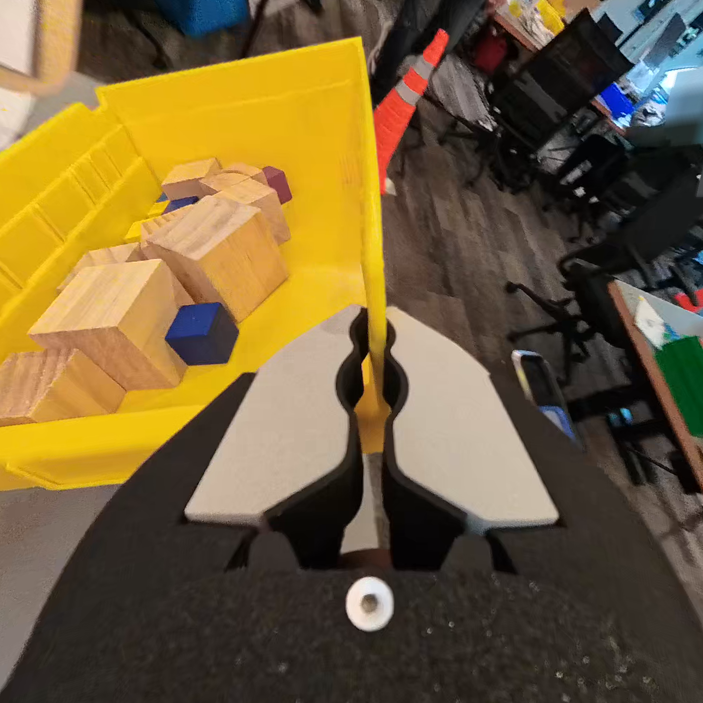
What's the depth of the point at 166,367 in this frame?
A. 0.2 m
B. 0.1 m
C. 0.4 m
A.
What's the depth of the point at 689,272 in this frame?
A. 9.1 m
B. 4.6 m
B.
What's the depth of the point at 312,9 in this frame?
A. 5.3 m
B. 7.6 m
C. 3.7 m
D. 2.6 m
D.
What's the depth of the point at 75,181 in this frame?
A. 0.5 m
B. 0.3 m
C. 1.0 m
B.
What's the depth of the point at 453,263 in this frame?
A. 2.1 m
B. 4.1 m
A.
